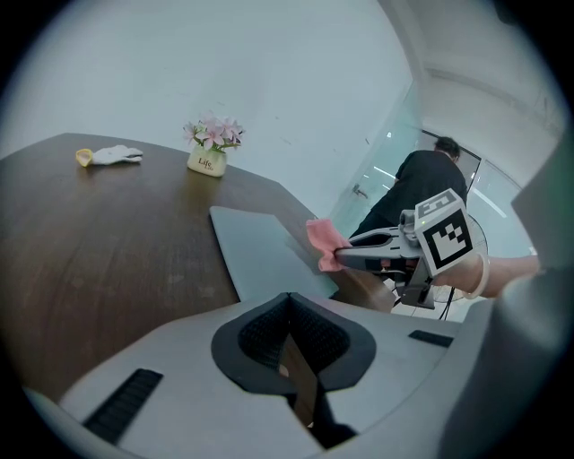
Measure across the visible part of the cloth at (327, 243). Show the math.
Physical size ~ 5.3 cm
Opposite edges: (316, 248), (345, 237)
Apparent size = sqrt((345 - 316)**2 + (248 - 237)**2) = 31 px
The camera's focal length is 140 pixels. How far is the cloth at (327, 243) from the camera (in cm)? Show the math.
Distance from the camera = focal length * physical size / apparent size = 140 * 5.3 / 31 = 23.9 cm
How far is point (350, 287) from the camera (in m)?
0.267
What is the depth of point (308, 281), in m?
0.206
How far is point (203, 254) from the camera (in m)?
0.161
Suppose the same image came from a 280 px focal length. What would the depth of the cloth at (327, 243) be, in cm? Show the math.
Distance from the camera = focal length * physical size / apparent size = 280 * 5.3 / 31 = 47.9 cm
